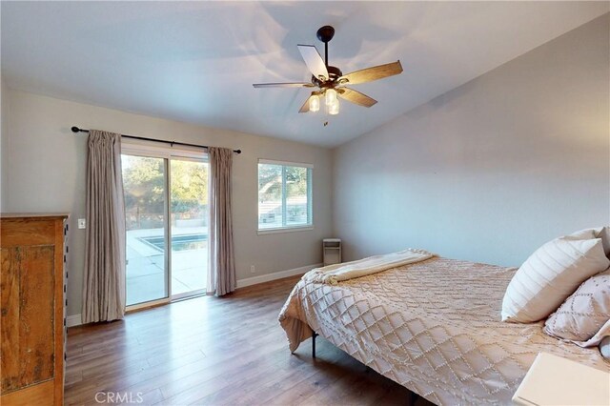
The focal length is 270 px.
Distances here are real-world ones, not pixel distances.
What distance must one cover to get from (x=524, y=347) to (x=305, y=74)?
2.89 m

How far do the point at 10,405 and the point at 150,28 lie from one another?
8.51 feet

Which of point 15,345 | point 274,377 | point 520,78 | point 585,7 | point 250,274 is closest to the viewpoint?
point 15,345

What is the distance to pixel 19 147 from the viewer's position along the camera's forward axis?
2.72 m

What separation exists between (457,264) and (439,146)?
1.92m

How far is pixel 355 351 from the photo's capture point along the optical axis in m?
1.91

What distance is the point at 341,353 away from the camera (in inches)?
97.4

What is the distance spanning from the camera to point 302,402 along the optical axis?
6.12 ft

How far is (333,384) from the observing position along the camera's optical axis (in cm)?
205

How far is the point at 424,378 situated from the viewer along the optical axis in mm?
1524

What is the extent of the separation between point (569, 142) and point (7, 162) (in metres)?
5.85

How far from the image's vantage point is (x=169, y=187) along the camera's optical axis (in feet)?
12.1

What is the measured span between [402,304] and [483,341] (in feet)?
1.70

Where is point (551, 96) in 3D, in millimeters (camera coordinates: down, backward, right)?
(-1216, -3066, 2820)

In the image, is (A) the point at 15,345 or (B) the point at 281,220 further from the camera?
(B) the point at 281,220

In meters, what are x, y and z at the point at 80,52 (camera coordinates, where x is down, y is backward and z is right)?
(-1.28, -2.28, -1.91)

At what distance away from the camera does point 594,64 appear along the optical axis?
110 inches

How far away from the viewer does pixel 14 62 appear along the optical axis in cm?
230

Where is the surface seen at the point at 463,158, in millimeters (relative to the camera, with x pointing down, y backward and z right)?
(-624, -3775, 2236)

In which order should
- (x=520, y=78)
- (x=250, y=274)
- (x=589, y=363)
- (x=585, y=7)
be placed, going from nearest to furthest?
(x=589, y=363)
(x=585, y=7)
(x=520, y=78)
(x=250, y=274)

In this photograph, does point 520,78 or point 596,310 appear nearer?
point 596,310

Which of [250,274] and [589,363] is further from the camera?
[250,274]

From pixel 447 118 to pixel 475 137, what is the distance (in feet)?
1.59
